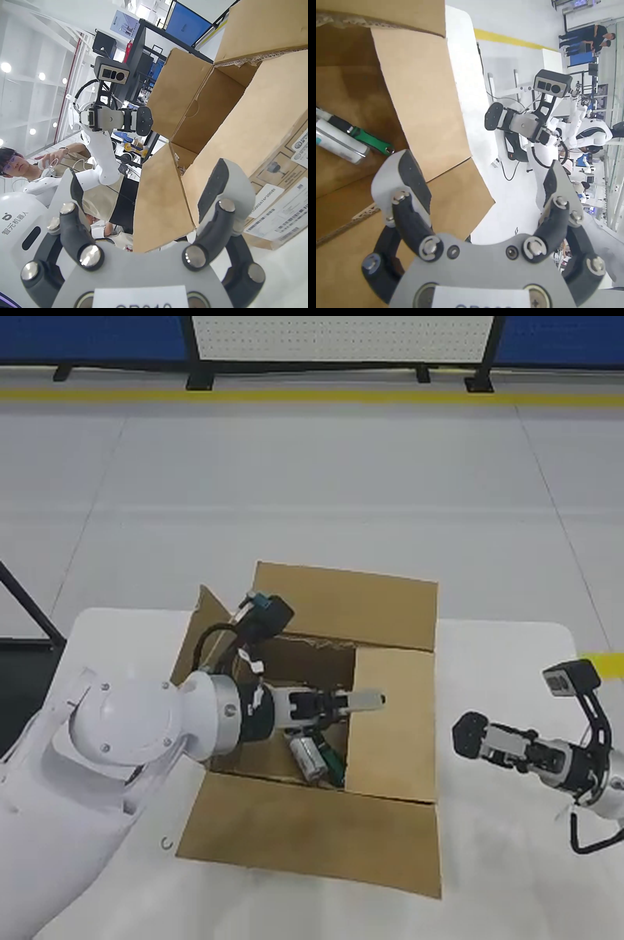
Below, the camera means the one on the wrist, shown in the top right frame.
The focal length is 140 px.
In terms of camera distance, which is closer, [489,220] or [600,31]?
[489,220]

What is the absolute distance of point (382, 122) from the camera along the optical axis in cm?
31.9

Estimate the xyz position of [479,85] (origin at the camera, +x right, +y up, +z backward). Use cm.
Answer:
(3.9, 28.1, -57.1)

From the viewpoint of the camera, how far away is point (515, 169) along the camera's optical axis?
2.421 meters

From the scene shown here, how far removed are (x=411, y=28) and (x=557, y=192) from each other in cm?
27.5

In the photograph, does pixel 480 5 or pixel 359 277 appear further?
pixel 480 5

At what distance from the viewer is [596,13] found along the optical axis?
3488 mm

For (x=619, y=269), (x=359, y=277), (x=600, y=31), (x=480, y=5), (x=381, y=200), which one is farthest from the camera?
(x=600, y=31)

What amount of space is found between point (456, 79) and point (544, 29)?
13.090 ft

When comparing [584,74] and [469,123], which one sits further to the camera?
[584,74]

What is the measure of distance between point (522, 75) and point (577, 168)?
3.818 m

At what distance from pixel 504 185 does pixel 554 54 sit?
1820 mm

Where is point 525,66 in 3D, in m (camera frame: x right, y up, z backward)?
(0.946, 1.526, -2.301)

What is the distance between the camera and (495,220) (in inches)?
84.31

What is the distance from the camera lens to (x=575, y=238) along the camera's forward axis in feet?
0.215

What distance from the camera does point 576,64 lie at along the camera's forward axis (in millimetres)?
4231

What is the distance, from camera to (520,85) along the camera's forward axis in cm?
216.9

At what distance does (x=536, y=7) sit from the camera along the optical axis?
2.595 m

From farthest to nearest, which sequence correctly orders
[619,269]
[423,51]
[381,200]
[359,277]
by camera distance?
1. [619,269]
2. [423,51]
3. [359,277]
4. [381,200]

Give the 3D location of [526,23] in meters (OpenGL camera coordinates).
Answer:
(0.995, 2.366, -2.293)

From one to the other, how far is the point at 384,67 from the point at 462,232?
0.887 feet

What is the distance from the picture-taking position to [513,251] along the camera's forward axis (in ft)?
0.184

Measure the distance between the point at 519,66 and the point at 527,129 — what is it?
2.434 meters
